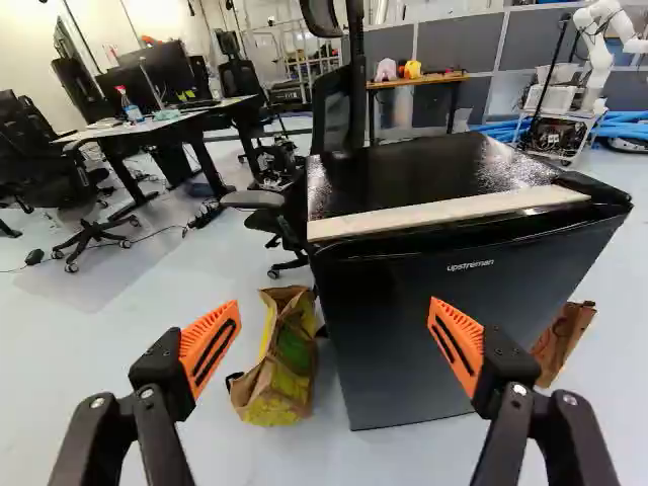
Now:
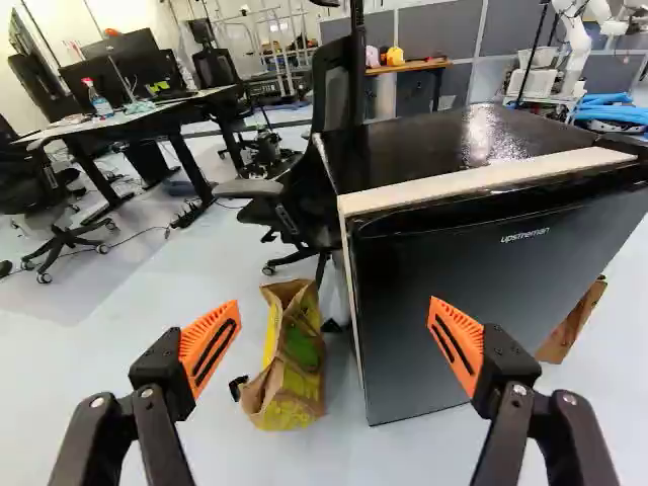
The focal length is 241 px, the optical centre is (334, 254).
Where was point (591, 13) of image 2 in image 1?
[614, 30]
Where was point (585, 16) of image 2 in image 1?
[608, 32]
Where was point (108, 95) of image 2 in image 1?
[139, 102]
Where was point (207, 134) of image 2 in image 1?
[230, 138]
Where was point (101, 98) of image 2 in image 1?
[132, 105]
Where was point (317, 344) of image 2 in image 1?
[310, 348]
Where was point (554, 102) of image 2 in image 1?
[573, 119]
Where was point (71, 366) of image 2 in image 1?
[88, 350]
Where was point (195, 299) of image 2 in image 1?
[204, 296]
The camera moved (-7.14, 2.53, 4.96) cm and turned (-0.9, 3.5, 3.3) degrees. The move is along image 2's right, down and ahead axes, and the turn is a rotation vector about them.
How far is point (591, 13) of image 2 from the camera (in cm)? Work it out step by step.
Match in image 1: (614, 30)
Lens distortion: too large to triangulate
Depth ≈ 164.4 cm
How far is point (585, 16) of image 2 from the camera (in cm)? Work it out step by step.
Match in image 1: (608, 32)
Lens distortion: too large to triangulate
Depth ≈ 167.6 cm
